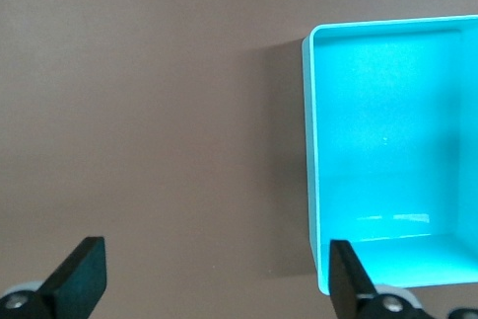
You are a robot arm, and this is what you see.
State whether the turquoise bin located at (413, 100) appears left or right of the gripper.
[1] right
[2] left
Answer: 1
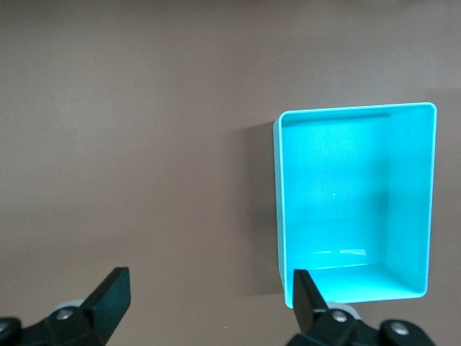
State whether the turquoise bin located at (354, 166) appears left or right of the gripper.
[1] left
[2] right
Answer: 2
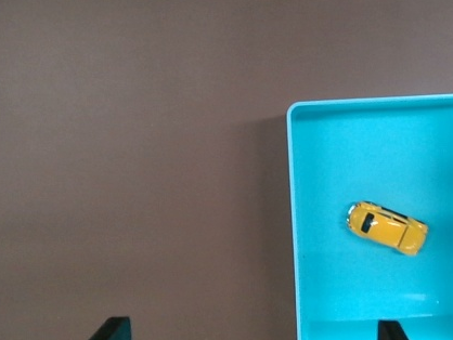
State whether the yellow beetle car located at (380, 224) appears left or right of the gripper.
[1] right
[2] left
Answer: 1
